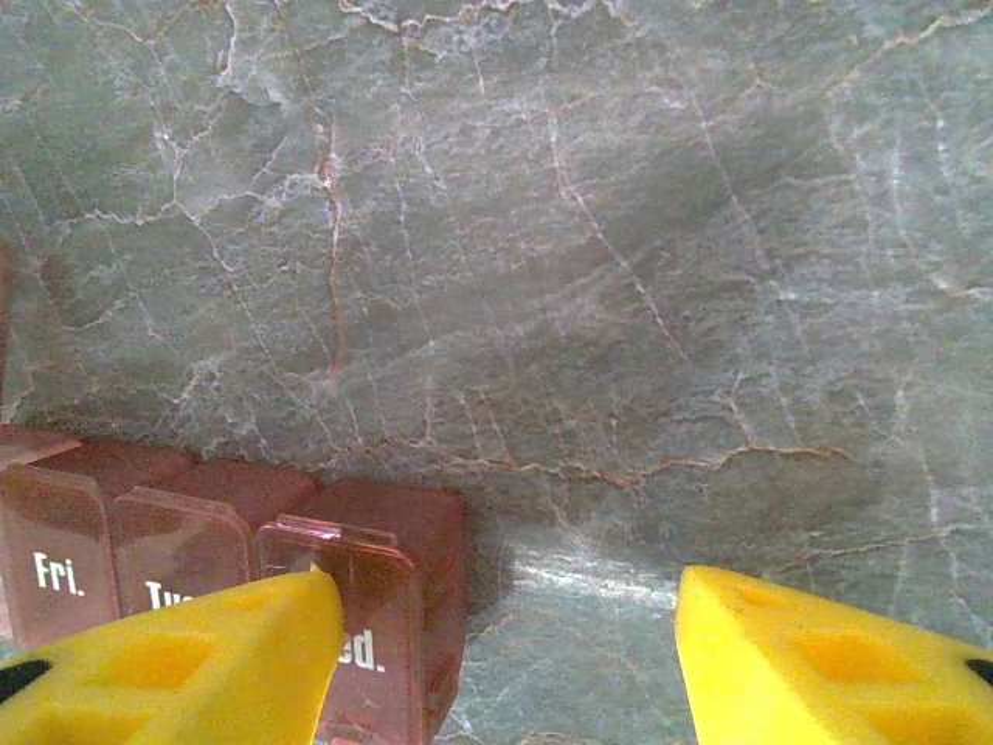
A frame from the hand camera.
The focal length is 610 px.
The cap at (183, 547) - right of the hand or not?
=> No
